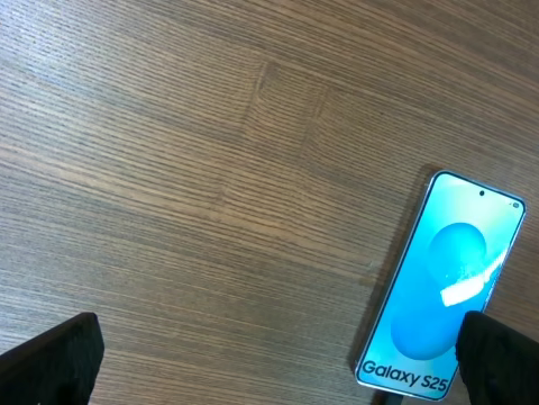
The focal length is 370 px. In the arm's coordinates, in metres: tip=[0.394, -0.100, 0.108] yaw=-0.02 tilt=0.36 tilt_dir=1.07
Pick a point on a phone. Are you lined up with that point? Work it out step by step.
Phone: pixel (466, 226)
Spot straight below the gripper: (244, 232)
Gap right in the picture ≈ 0.140 m
Gap up in the picture ≈ 0.001 m
Picture right, in the arm's axes = (cos(yaw), sin(yaw)) = (cos(-0.02), sin(-0.02)) = (1.000, -0.020)
Picture up, in the arm's axes = (-sin(yaw), cos(yaw)) = (0.020, 1.000)
Move = gap right × picture right + gap up × picture up = 0.140 × (1.000, -0.020) + 0.001 × (0.020, 1.000) = (0.140, -0.002) m
New position = tip + move = (0.394, -0.100) + (0.140, -0.002) = (0.534, -0.102) m
Distance to move = √(0.140² + (-0.002)²) = 0.140 m
Lined up (within 0.02 m)? 0.140 ≥ 0.02, so no
